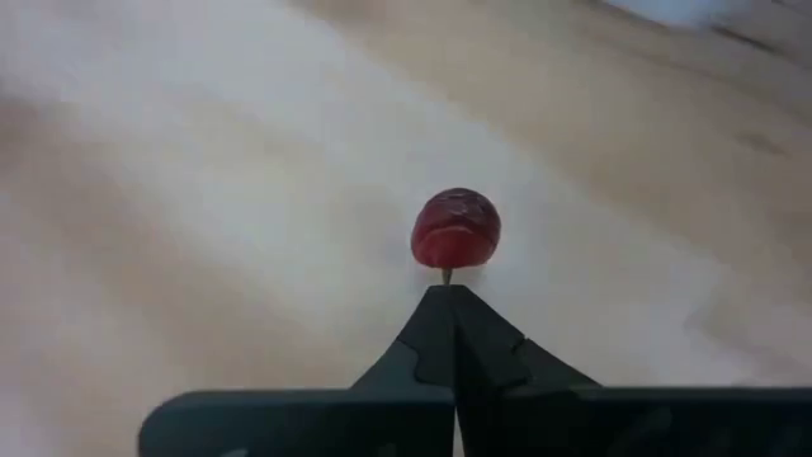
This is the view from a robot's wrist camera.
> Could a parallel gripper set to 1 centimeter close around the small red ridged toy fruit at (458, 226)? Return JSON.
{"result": false}
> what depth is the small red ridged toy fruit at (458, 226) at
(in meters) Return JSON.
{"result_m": 0.101}
